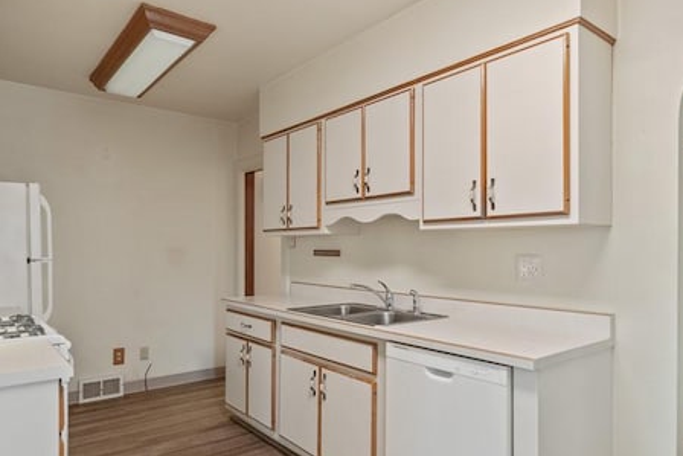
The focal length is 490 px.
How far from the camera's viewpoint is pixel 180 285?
4585mm

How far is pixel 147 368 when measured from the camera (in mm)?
4336

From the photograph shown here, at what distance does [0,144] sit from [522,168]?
3795 millimetres

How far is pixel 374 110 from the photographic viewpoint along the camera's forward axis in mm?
2765

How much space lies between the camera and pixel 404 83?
102 inches

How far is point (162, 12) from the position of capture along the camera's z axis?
2675 mm

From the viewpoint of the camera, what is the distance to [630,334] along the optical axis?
78.6 inches

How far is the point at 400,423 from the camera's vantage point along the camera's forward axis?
2064mm

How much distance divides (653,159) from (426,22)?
124 centimetres

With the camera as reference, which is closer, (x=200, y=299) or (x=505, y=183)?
(x=505, y=183)

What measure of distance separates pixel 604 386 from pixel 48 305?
3.12 metres

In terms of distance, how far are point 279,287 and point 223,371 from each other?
3.80 feet

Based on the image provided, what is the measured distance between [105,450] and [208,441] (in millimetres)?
625

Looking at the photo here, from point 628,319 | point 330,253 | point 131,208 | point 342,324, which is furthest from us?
point 131,208

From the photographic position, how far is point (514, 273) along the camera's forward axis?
95.1 inches

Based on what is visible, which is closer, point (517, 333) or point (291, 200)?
point (517, 333)

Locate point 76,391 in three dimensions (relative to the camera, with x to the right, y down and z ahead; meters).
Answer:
(-2.18, 1.35, 3.93)

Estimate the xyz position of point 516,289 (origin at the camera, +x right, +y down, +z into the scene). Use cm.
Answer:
(86, 31, 240)

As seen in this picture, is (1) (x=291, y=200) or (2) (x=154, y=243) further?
(2) (x=154, y=243)

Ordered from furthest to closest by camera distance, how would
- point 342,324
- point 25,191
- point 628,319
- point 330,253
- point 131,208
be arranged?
1. point 131,208
2. point 330,253
3. point 25,191
4. point 342,324
5. point 628,319

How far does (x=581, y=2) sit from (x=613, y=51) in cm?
33

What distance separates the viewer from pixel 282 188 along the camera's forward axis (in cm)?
352

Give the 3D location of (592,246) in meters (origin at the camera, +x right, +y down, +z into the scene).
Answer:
(1.09, 0.08, 2.13)
